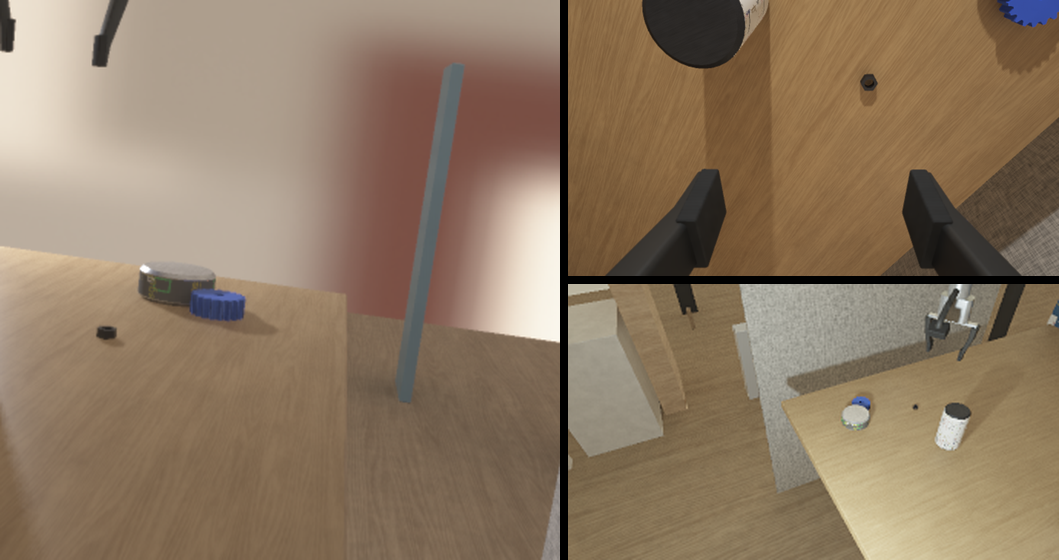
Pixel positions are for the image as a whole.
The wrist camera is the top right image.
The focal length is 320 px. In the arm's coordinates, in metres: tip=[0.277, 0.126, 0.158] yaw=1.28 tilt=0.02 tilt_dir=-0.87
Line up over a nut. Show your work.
Nut: at (869, 86)
Spot straight below the gripper: (817, 37)
Error right in the picture ≈ 0.057 m
Error up in the picture ≈ -0.052 m
Picture right, in the arm's axes = (cos(yaw), sin(yaw)) = (cos(1.28), sin(1.28)) = (0.287, 0.958)
Picture up, in the arm's axes = (-sin(yaw), cos(yaw)) = (-0.958, 0.287)
Move = error right × picture right + error up × picture up = 0.057 × (0.287, 0.958) + (-0.052) × (-0.958, 0.287) = (0.066, 0.040) m
New position = tip + move = (0.277, 0.126) + (0.066, 0.040) = (0.343, 0.166) m
Length of the move = √(0.066² + 0.040²) = 0.077 m
Lined up before moving (within 0.02 m)? 0.077 ≥ 0.02, so no
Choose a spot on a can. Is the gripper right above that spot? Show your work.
Can: at (702, 28)
Spot straight below the gripper: (817, 37)
Error right in the picture ≈ -0.074 m
Error up in the picture ≈ 0.036 m
Picture right, in the arm's axes = (cos(yaw), sin(yaw)) = (cos(1.28), sin(1.28)) = (0.287, 0.958)
Picture up, in the arm's axes = (-sin(yaw), cos(yaw)) = (-0.958, 0.287)
Move = error right × picture right + error up × picture up = -0.074 × (0.287, 0.958) + 0.036 × (-0.958, 0.287) = (-0.056, -0.061) m
New position = tip + move = (0.277, 0.126) + (-0.056, -0.061) = (0.221, 0.065) m
Length of the move = √((-0.056)² + (-0.061)²) = 0.083 m
Lined up (within 0.02 m)? 0.083 ≥ 0.02, so no
